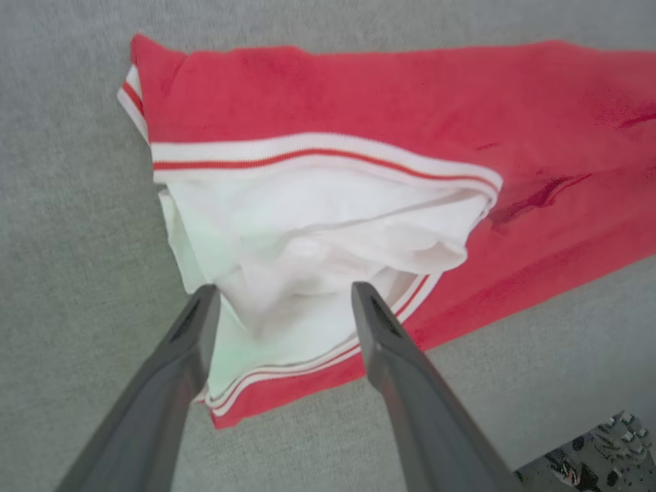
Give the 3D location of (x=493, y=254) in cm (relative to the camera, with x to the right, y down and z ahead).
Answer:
(9.9, 0.5, 21.4)

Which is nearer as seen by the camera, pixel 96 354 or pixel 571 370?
pixel 96 354

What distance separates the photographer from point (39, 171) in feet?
0.48

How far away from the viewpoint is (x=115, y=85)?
15.3 cm

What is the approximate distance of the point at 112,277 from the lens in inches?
6.29

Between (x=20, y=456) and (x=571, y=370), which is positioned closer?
(x=20, y=456)

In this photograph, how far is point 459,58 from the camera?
8.05 inches

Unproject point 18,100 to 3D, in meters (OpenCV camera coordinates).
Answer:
(-0.149, -0.071, 0.139)

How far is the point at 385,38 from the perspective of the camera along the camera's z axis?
0.645 ft

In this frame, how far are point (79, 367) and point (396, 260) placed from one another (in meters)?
0.17

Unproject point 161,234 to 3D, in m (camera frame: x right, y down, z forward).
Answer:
(-0.087, -0.006, 0.166)

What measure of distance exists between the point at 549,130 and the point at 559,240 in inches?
2.74

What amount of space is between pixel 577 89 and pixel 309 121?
19.7 centimetres

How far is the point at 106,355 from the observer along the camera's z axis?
16.0cm

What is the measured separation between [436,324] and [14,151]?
249 millimetres

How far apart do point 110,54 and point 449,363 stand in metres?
0.26

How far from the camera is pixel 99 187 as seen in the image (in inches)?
6.16

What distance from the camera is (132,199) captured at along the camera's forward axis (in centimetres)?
16.2

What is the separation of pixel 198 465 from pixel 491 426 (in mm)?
183

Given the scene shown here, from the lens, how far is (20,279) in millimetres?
146
